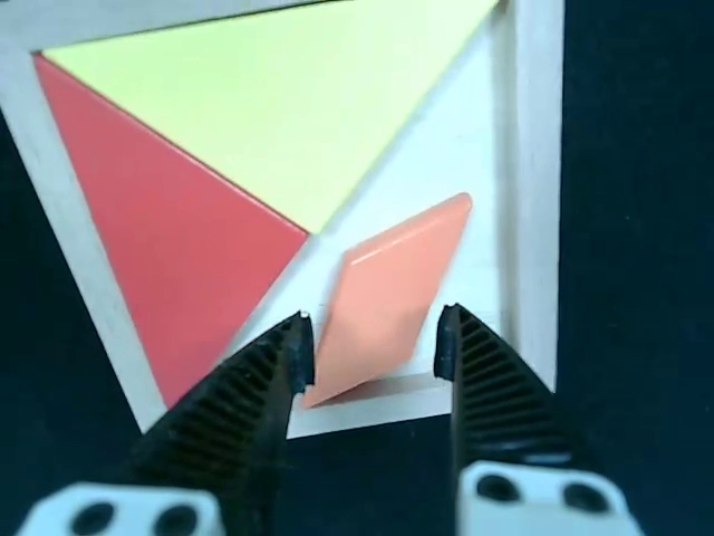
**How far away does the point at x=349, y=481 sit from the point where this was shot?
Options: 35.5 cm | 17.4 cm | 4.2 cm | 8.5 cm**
17.4 cm

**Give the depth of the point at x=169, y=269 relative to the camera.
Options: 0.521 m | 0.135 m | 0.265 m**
0.135 m

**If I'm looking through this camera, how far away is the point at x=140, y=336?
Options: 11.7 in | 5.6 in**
5.6 in

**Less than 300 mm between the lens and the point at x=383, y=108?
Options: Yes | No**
Yes

